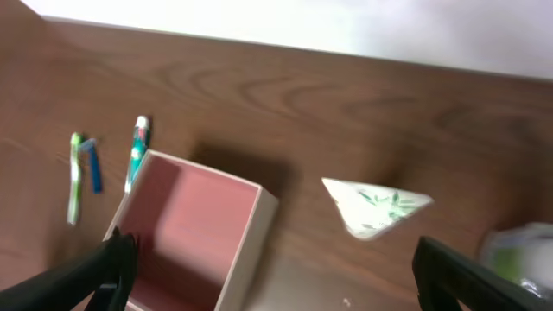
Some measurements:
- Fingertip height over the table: 32.3 centimeters
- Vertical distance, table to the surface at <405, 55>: 1.8 centimeters
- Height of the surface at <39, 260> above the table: 0.0 centimeters
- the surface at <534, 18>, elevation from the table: 10.8 centimeters
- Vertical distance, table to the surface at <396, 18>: 9.5 centimeters
